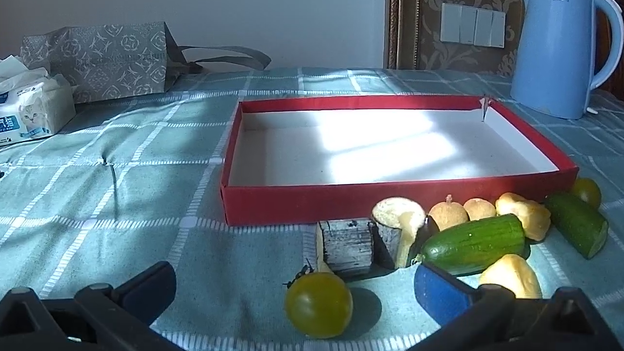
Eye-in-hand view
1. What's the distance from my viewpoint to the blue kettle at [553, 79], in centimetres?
46.7 centimetres
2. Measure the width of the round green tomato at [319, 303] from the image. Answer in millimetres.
34 millimetres
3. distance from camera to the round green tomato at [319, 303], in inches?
6.6 inches
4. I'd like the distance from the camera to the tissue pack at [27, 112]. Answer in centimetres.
40.2 centimetres
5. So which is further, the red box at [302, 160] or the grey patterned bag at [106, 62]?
The grey patterned bag
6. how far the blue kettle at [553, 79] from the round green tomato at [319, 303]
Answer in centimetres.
55.5 centimetres
